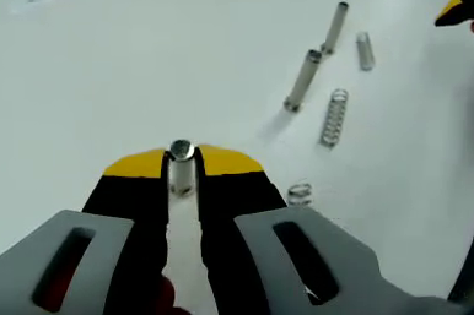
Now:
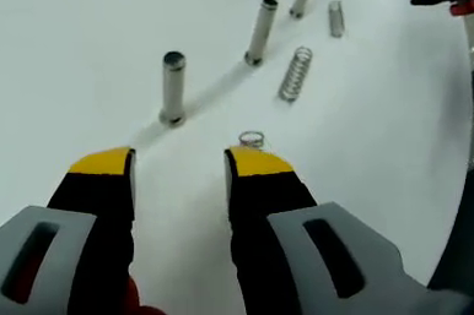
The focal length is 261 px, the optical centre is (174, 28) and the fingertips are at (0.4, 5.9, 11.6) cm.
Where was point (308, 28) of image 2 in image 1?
[340, 65]
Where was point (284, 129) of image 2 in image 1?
[327, 175]
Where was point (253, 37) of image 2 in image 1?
[295, 86]
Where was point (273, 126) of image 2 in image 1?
[317, 175]
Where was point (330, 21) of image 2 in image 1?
[360, 54]
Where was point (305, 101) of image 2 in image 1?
[343, 142]
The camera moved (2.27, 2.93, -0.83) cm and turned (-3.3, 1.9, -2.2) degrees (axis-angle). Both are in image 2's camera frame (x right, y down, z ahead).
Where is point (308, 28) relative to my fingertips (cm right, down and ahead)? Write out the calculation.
Match in image 1: (340, 65)
Lens distortion: too large to triangulate
Estimated depth: about 24.0 cm
Right of the camera: about 13.6 cm
Down from the camera: about 0.0 cm
Offset = (right, down, depth) - fingertips = (13.6, 0.0, 24.0) - (0.4, 5.9, 11.6) = (13.2, -5.9, 12.4) cm
Would closing now pinch that exact spot? no
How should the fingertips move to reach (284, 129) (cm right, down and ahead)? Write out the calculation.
Match in image 1: (327, 175)
Lens distortion: too large to triangulate
Estimated depth: about 15.7 cm
Right of the camera: about 7.4 cm
Down from the camera: about 6.9 cm
Offset = (right, down, depth) - fingertips = (7.4, 6.9, 15.7) - (0.4, 5.9, 11.6) = (7.0, 1.0, 4.1) cm
Would closing now pinch that exact spot? no
